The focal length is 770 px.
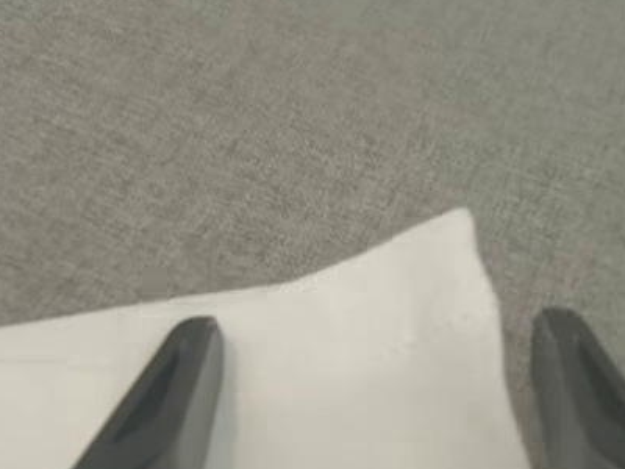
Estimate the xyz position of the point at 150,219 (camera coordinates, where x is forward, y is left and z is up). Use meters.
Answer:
(0.142, 0.029, 0.003)

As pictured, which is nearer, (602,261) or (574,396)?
(574,396)

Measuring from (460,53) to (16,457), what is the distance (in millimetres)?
110

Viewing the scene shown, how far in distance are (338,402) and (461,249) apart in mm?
34

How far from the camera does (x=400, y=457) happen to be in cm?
11.0

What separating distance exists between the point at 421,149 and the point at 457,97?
0.050 feet

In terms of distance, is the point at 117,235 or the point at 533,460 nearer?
the point at 533,460

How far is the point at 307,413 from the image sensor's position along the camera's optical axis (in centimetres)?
11.5

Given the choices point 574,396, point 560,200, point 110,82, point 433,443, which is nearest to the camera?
point 574,396

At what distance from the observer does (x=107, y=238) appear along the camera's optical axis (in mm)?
141

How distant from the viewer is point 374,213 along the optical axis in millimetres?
136

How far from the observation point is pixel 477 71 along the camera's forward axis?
154 millimetres

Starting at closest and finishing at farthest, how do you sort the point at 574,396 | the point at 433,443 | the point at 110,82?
the point at 574,396 < the point at 433,443 < the point at 110,82

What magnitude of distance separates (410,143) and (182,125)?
0.045m

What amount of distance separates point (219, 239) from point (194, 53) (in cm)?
4.9

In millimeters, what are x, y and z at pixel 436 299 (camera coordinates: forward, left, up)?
(124, -20, -11)

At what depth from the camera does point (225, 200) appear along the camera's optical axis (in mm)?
142

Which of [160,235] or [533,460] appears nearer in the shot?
[533,460]

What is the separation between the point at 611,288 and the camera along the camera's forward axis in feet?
0.401

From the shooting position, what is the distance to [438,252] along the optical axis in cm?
12.9

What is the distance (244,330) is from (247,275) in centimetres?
1.1

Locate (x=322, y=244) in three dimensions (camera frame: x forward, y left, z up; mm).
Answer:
(134, -2, -2)

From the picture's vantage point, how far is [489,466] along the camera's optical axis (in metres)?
0.107
